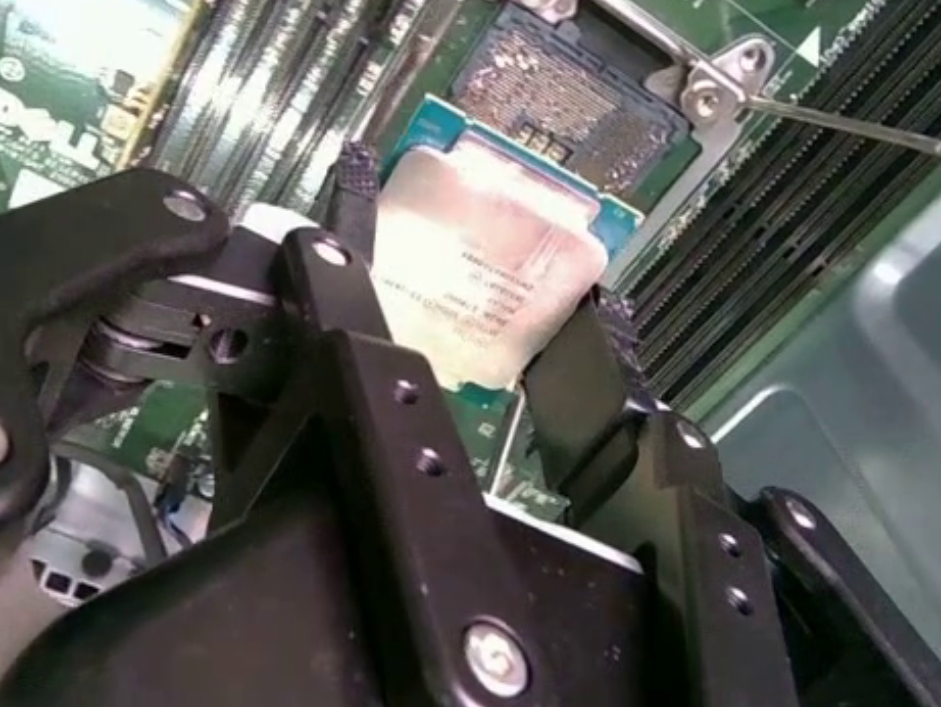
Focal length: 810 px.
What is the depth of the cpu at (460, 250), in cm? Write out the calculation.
Real size ≈ 4.2 cm
Edges: (378, 202), (570, 315)
Size in the image = √((570 − 378)² + (315 − 202)²) = 223 px
Depth = focal length × real size ÷ size in the image = 810 × 4.2 ÷ 223 = 15.3 cm
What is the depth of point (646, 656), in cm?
8.0
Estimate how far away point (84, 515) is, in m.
0.276
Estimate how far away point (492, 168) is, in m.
0.137
